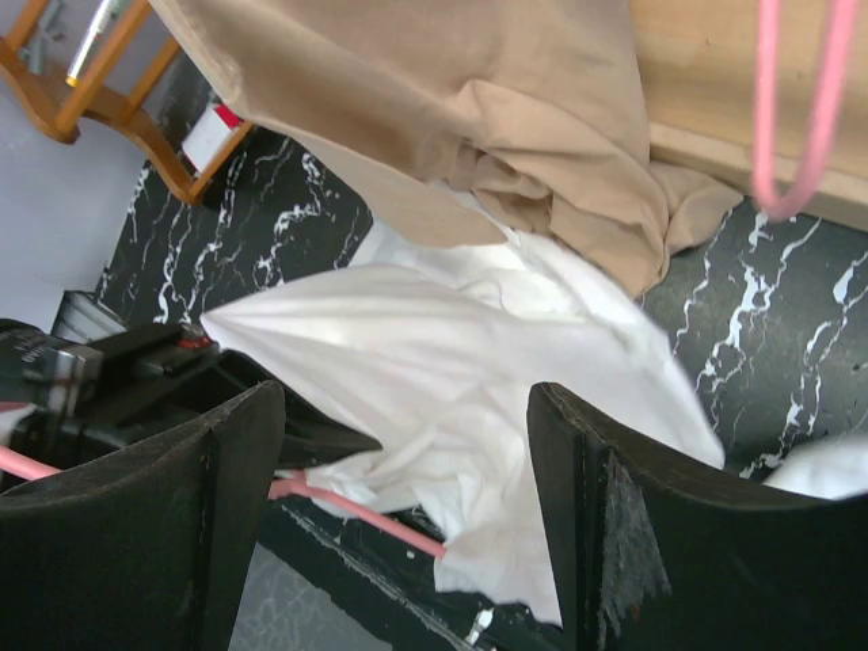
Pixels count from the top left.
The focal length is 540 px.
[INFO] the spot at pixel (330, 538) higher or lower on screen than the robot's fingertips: lower
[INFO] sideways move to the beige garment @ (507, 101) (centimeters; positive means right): 6
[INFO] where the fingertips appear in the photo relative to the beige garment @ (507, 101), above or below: below
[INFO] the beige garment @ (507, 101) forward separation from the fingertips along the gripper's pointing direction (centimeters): 28
